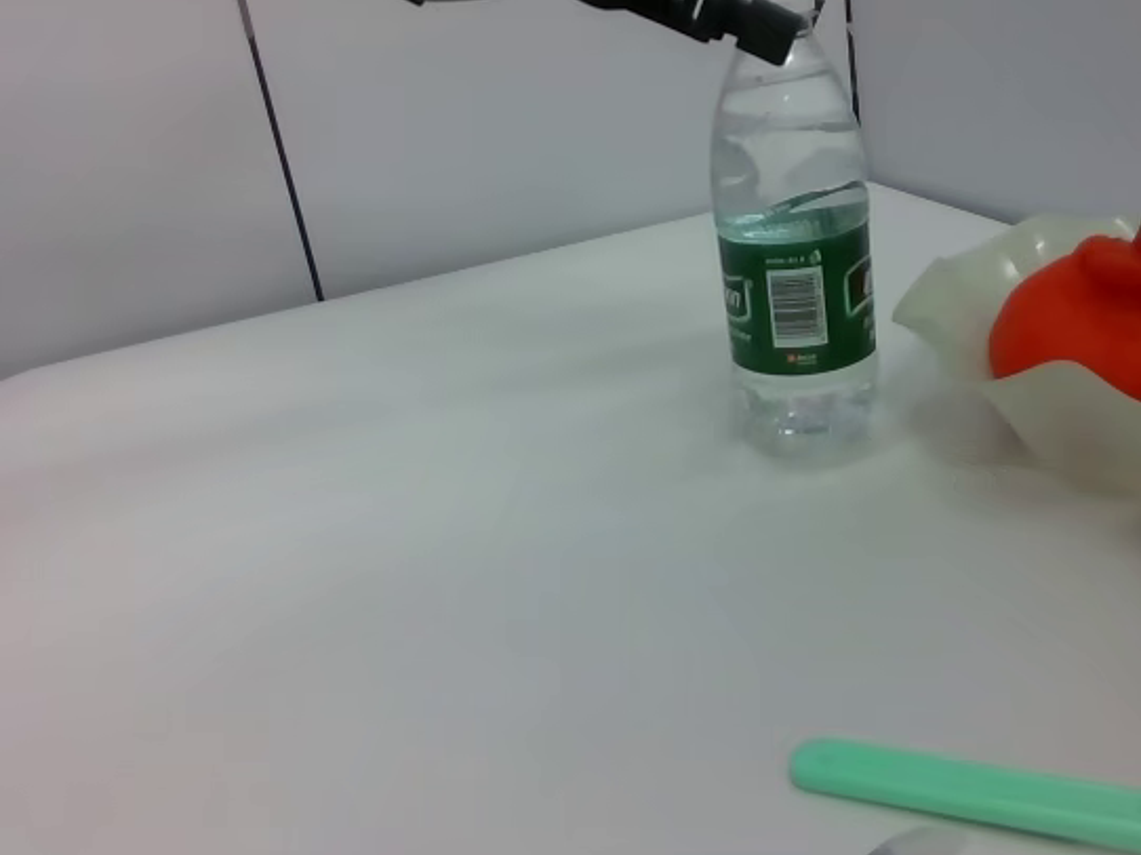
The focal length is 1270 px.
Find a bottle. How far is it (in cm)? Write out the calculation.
Position in the image: (788, 156)
Opposite edges: (714, 214), (867, 201)
Span in the image = √((867 - 714)² + (214 - 201)²) = 154 px
Real span ≈ 6.0 cm
Depth = focal length · real span / span in the image = 1270 · 6.0 / 154 = 49.5 cm
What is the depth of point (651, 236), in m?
0.892
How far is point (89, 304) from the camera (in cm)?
80.2
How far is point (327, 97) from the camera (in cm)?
82.0
